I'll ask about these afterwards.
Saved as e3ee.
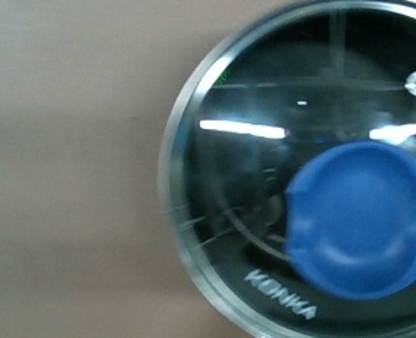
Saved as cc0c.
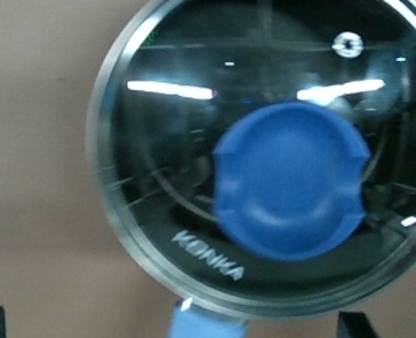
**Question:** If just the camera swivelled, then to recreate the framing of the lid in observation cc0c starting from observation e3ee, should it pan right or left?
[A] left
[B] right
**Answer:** [B] right

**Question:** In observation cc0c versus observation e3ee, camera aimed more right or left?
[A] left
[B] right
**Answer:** [B] right

